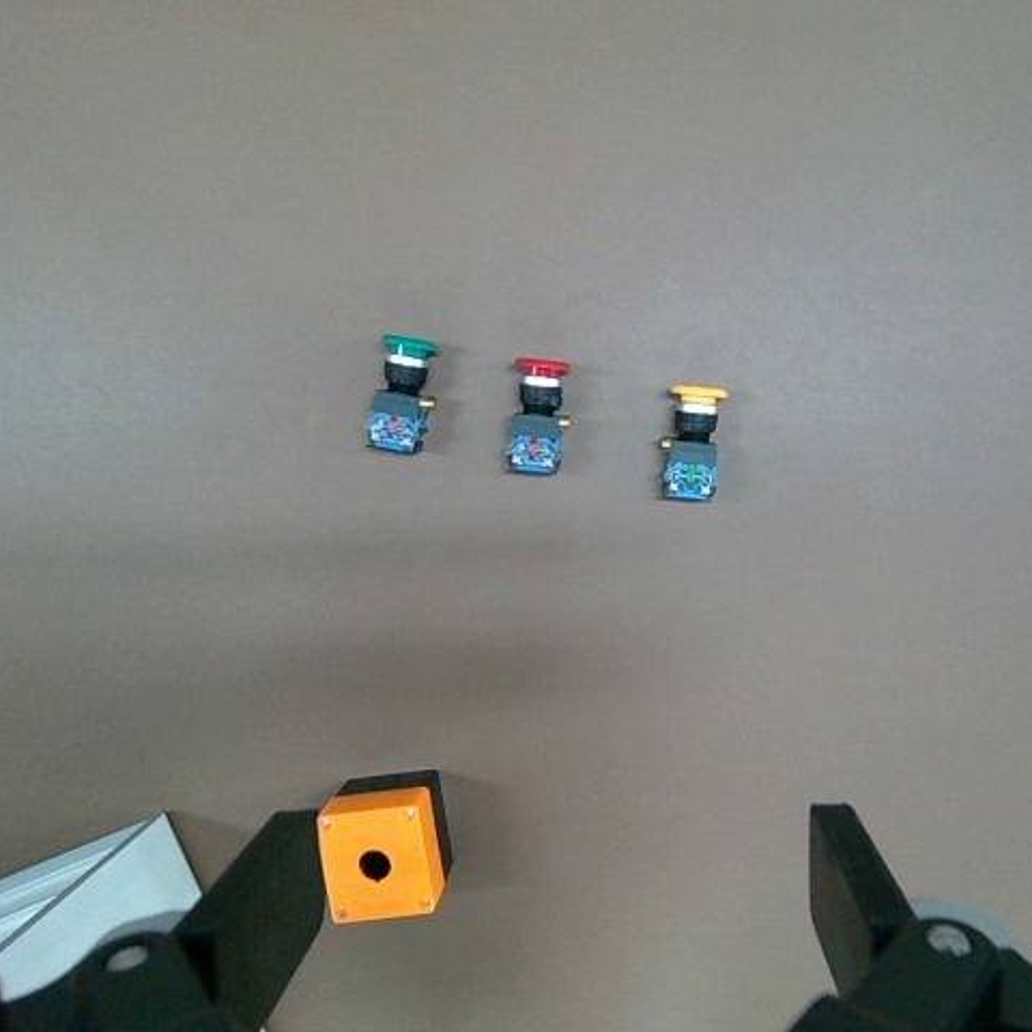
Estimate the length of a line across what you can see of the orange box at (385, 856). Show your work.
Real size ≈ 9.7 cm
Edges: (377, 776), (392, 917)
Apparent size = √((392 - 377)² + (917 - 776)²) = 142 px
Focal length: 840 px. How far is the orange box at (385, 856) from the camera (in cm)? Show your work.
Distance = focal length × real size / apparent size = 840 × 9.7 / 142 = 57.4 cm
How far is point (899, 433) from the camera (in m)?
0.583
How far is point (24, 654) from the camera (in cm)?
61.2
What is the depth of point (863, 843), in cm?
13.2
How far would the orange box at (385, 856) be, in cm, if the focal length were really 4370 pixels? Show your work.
Distance = focal length × real size / apparent size = 4370 × 9.7 / 142 = 298.5 cm
